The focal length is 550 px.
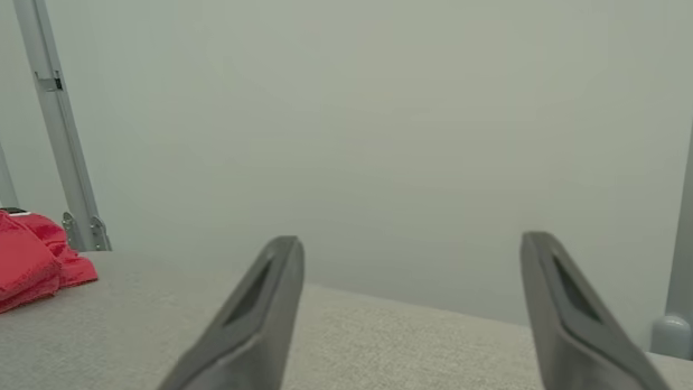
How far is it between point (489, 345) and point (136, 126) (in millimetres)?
752

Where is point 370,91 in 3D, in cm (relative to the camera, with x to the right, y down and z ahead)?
(3.0, -13.0, 69.6)

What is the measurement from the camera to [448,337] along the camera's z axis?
0.375 meters

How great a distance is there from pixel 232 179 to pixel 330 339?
52.8cm

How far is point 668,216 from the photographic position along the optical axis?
0.559 meters

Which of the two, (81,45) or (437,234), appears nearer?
(437,234)

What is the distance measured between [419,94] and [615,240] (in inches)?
11.12

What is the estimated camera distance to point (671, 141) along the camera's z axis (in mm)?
538

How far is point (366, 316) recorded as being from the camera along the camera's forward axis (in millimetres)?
410

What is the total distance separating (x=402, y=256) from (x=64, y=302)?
16.32 inches

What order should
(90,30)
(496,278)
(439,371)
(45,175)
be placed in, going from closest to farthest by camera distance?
1. (439,371)
2. (496,278)
3. (90,30)
4. (45,175)

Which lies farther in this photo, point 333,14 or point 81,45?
point 81,45

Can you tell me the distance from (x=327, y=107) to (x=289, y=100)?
0.061m

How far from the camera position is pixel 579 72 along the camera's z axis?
1.853ft

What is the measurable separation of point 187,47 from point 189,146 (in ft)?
0.496

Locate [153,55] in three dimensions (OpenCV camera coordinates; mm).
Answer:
(-291, -211, 864)

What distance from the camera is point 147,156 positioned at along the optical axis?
944 mm

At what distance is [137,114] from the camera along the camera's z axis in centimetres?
92.3

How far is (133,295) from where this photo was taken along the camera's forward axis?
0.468 metres

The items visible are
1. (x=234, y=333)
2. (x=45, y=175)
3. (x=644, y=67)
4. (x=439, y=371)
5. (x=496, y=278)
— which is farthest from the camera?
(x=45, y=175)

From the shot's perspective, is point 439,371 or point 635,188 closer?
point 439,371

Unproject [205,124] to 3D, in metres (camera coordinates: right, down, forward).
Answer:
(-0.212, -0.105, 0.856)

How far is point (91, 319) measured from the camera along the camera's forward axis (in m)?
0.429
